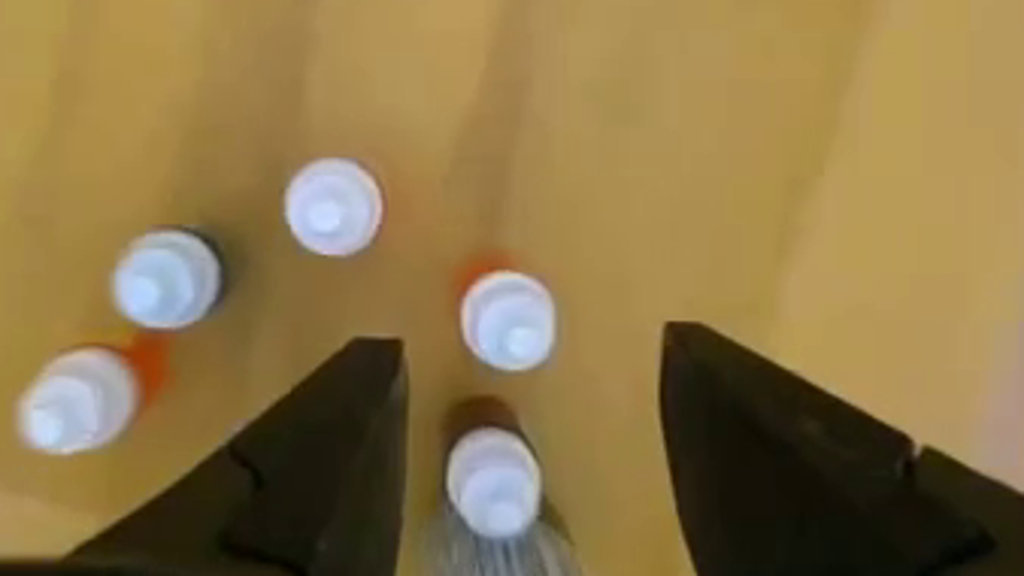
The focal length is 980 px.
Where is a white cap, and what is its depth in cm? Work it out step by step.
Location: (331, 201)
Edge pixels: (286, 207), (383, 207)
Span in pixels = 383 − 286 = 97 px
True span ≈ 1.7 cm
Distance = focal length × true span / span in pixels = 980 × 1.7 / 97 = 17.2 cm
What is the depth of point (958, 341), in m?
0.216
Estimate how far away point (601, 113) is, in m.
0.209
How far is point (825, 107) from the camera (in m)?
0.212
